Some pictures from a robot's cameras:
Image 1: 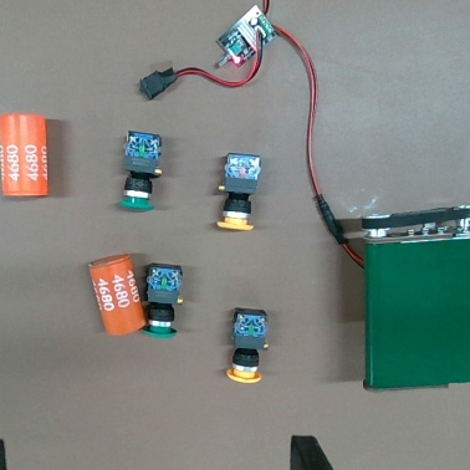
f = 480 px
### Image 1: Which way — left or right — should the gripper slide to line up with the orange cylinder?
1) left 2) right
1) left

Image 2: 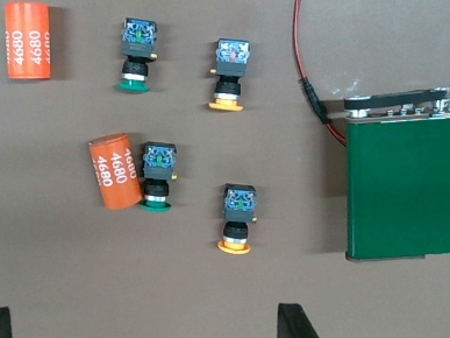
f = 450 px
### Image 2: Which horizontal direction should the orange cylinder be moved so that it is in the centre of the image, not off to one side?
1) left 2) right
2) right

